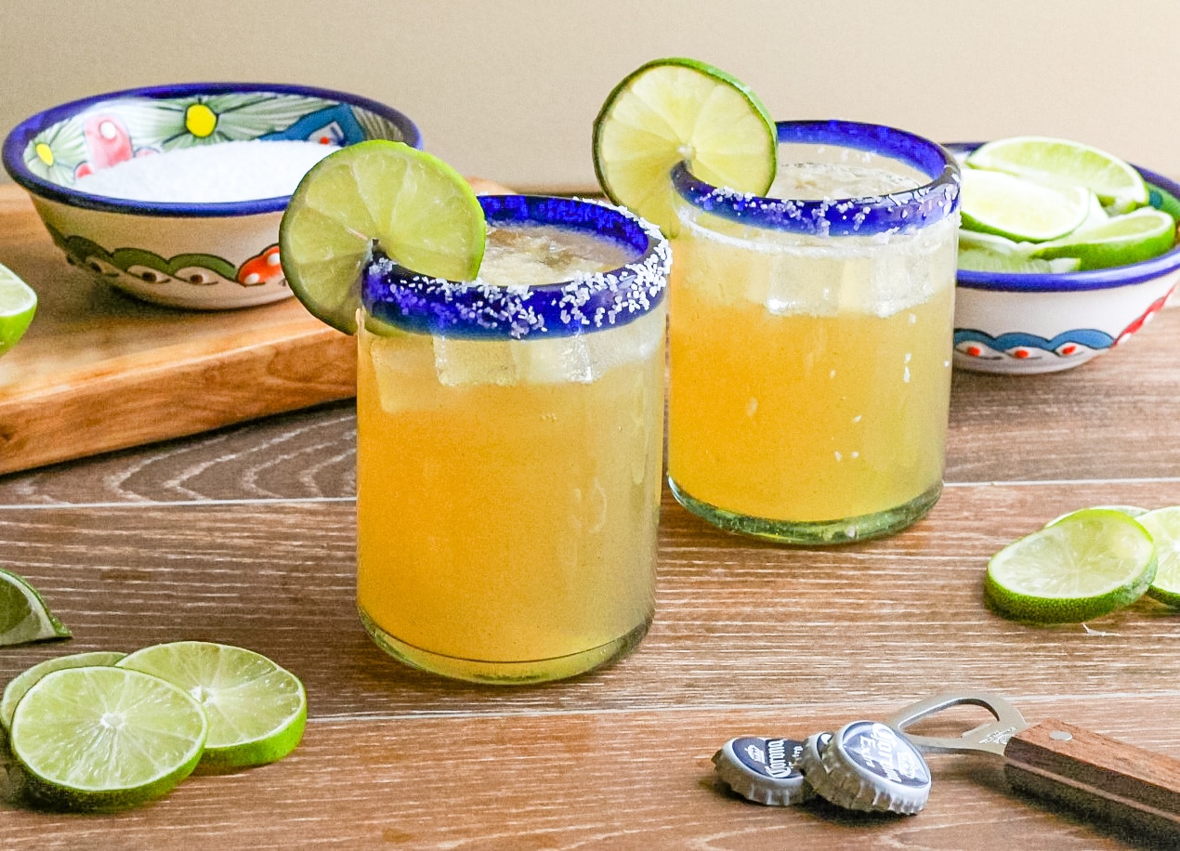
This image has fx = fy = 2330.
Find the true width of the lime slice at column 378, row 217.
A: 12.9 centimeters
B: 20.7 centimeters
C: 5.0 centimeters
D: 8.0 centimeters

C

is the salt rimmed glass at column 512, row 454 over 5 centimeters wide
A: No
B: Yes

B

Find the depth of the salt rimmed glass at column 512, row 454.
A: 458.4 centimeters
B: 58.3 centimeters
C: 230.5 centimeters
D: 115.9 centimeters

B

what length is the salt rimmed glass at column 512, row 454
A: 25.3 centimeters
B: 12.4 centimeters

B

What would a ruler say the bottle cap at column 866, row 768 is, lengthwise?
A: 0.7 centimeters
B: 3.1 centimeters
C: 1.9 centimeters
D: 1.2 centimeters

B

